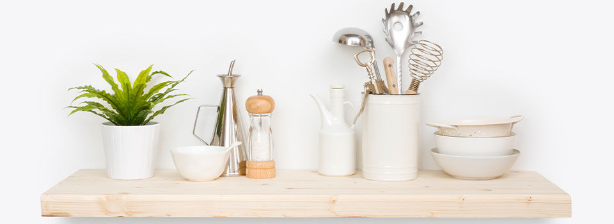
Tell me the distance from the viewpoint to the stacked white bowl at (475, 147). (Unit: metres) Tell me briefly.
Around 1.73 m.

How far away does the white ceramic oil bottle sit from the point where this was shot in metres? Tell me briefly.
Looks like 1.78 m.

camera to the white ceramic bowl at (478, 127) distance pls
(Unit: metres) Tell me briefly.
Close to 1.73 m.

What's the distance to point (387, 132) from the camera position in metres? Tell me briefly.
Approximately 1.74 m.

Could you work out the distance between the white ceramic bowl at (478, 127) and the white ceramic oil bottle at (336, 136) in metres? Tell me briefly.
Around 0.27 m, point to point.

